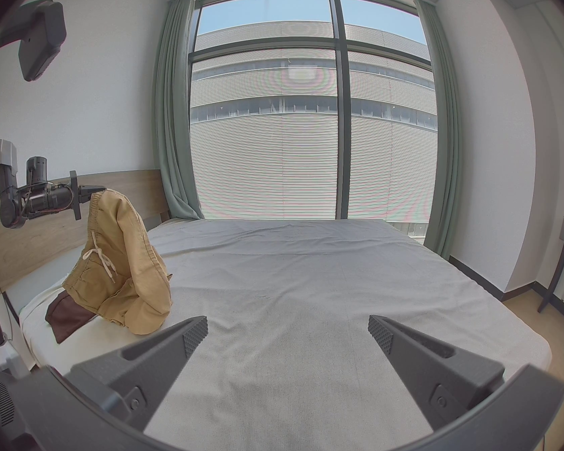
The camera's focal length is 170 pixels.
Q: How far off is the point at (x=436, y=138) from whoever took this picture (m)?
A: The point at (x=436, y=138) sits about 1.214 m away.
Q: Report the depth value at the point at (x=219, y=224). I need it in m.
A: Maybe 1.350 m.
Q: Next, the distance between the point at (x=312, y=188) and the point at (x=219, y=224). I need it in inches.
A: approx 33.7 in
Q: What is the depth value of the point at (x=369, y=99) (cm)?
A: 120.8 cm, roughly.
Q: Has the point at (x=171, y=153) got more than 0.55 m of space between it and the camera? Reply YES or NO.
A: YES.
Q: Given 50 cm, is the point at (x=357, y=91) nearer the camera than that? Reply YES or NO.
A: NO.
